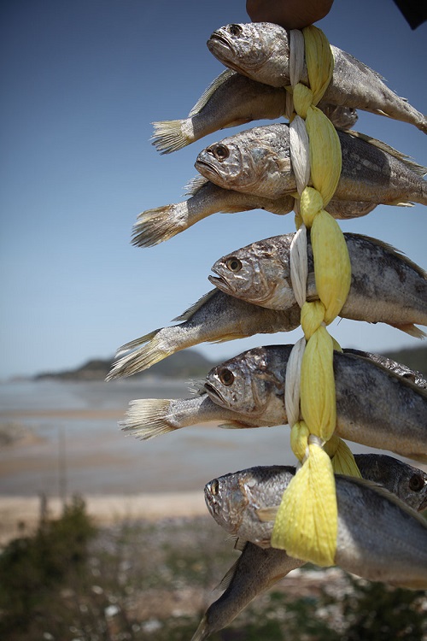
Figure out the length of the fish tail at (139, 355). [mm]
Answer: 50mm
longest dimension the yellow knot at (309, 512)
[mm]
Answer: 74mm
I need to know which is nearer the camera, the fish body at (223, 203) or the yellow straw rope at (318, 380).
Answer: the yellow straw rope
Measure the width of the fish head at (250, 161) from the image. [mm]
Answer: 46mm
